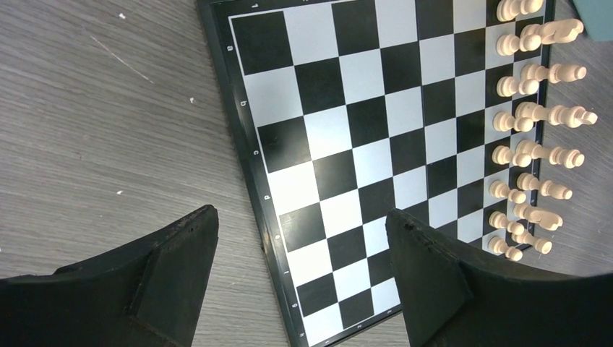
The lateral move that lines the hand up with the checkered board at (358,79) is 0.038 metres right.
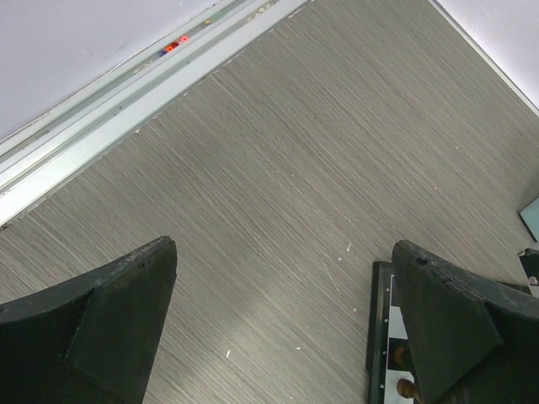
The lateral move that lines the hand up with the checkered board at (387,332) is 0.104 metres right.
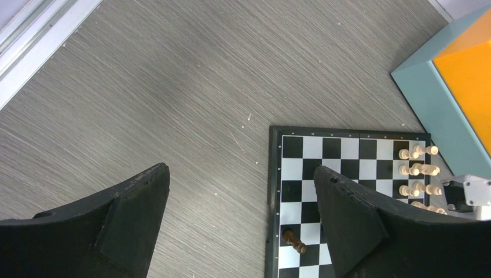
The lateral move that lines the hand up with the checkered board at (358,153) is 0.178 metres right.
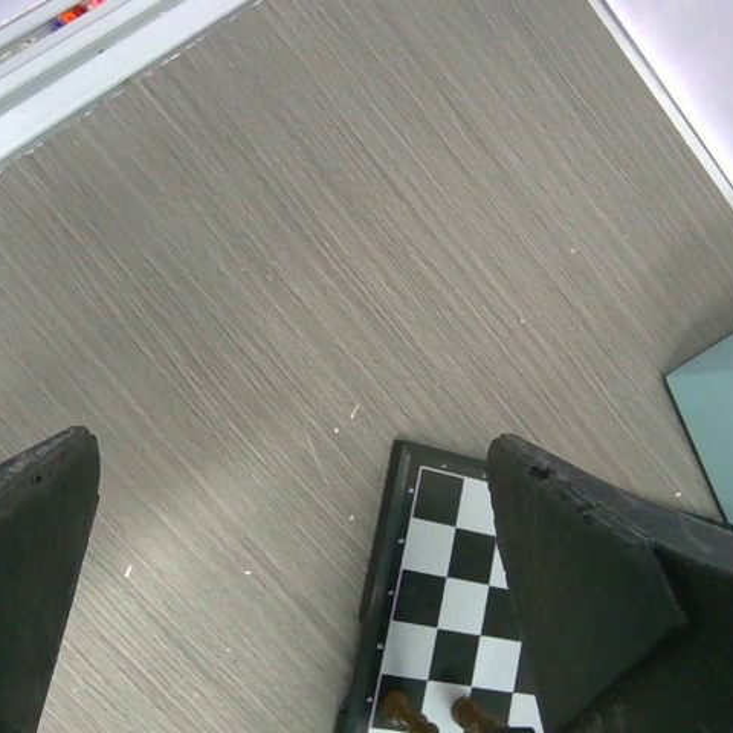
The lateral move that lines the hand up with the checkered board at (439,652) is 0.087 metres right.
